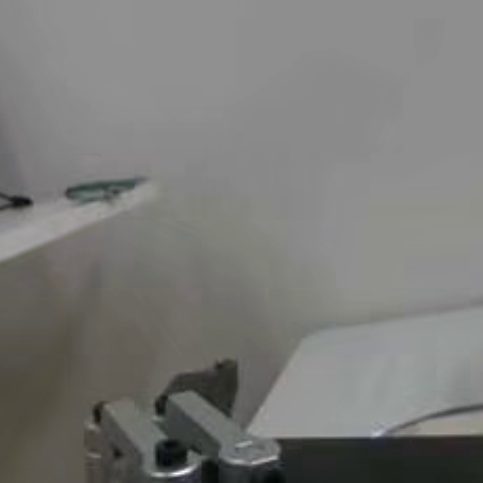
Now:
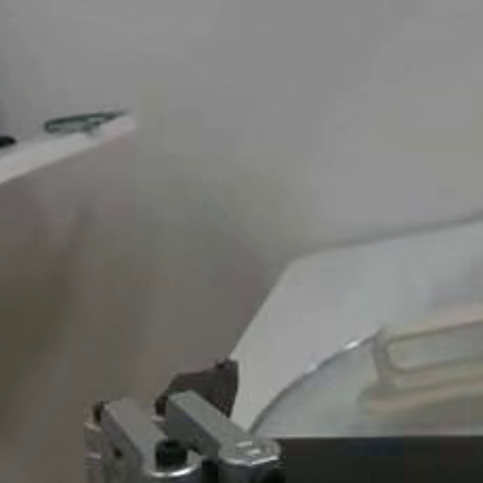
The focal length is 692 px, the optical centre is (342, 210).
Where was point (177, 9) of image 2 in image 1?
[203, 78]
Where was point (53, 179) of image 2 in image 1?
[66, 240]
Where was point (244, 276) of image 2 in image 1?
[255, 348]
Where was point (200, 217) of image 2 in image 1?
[213, 286]
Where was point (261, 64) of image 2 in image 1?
[284, 135]
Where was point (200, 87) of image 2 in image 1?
[221, 155]
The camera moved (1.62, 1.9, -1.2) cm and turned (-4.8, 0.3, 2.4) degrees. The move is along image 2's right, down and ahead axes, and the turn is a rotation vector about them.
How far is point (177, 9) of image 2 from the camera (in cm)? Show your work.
Same point in image 1: (203, 78)
Lens distortion: small
Without the rotation = (203, 78) rotated by (4.8, -0.3, -2.4) degrees = (190, 23)
Shift in y = 23 - 9 = 14 px
Pixels from centre = 23 - 210 = -187 px
Depth = (focal length * move down - pixels from centre * move ahead) / shift = (692 * 1.9 - (-187) * (-1.2)) / 14 = (1314.8 - 224.4) / 14 = 1090.4 / 14 = 77.9 cm
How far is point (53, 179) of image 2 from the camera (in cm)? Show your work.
Same point in image 1: (66, 240)
Lens distortion: small
Without the rotation = (66, 240) rotated by (4.8, -0.3, -2.4) degrees = (62, 194)
Shift in y = 194 - 179 = 15 px
Pixels from centre = 194 - 210 = -16 px
Depth = (focal length * move down - pixels from centre * move ahead) / shift = (692 * 1.9 - (-16) * (-1.2)) / 15 = (1314.8 - 19.2) / 15 = 1295.6 / 15 = 86.4 cm
